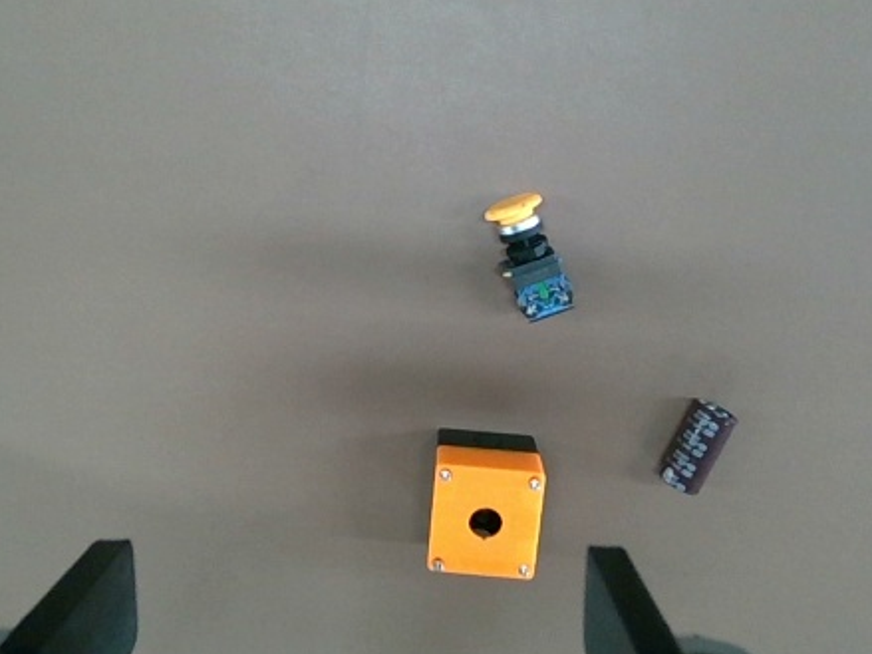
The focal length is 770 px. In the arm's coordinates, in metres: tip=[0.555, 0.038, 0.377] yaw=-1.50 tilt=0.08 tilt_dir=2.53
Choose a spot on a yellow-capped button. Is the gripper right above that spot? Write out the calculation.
Yellow-capped button: at (513, 211)
Going straight down, the gripper lands at: (424, 274)
Gap right in the image ≈ 0.058 m
Gap up in the image ≈ 0.047 m
Image right, in the arm's axes = (cos(yaw), sin(yaw)) = (cos(-1.50), sin(-1.50)) = (0.071, -0.997)
Image up, in the arm's axes = (-sin(yaw), cos(yaw)) = (0.997, 0.071)
Move = gap right × image right + gap up × image up = 0.058 × (0.071, -0.997) + 0.047 × (0.997, 0.071) = (0.051, -0.054) m
New position = tip + move = (0.555, 0.038) + (0.051, -0.054) = (0.606, -0.016) m
Distance to move = √(0.051² + (-0.054)²) = 0.074 m
Lined up (within 0.02 m)? 0.074 ≥ 0.02, so no
